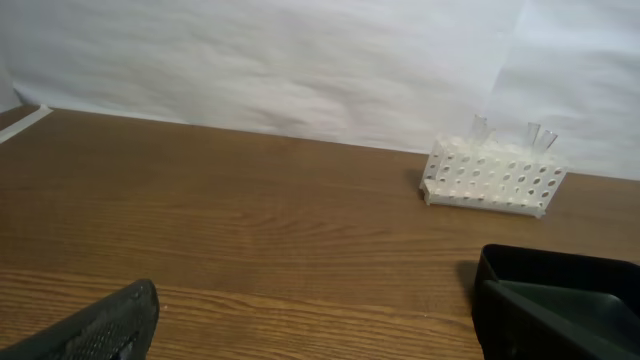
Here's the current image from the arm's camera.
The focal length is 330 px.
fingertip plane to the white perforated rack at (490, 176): 360 millimetres
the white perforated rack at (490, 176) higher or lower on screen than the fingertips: higher
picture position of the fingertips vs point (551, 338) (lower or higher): higher
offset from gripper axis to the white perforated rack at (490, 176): 231 millimetres to the right, 126 millimetres down
